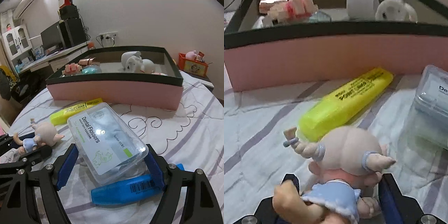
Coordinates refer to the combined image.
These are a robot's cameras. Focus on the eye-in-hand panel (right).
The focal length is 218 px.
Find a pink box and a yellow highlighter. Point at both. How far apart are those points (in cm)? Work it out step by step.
Pink box: pixel (349, 61), depth ≈ 19.4 cm
Yellow highlighter: pixel (345, 103), depth ≈ 16.3 cm
Offset in the image plane ≈ 4.3 cm
Depth offset = 19.4 − 16.3 = 3.1 cm
Total distance = √(offset in the image plane² + depth offset²) = √(4.3² + 3.1²) = 5.3 cm
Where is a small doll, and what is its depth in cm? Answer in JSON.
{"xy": [338, 173], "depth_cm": 10.4}
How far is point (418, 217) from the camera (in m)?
0.079
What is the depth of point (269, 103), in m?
0.178
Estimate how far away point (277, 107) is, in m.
0.175
